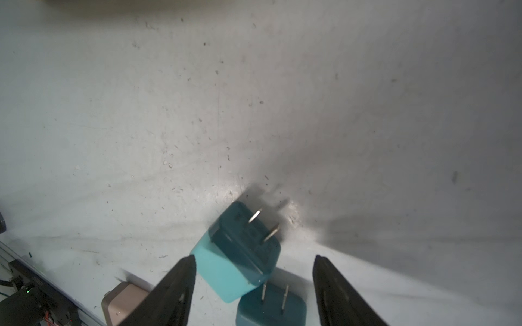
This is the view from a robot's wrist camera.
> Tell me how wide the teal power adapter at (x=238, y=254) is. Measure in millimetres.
Approximately 41 millimeters.
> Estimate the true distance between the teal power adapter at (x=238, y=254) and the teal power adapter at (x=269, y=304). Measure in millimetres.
Approximately 43 millimeters.
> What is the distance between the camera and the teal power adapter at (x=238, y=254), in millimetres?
Approximately 100 millimeters.
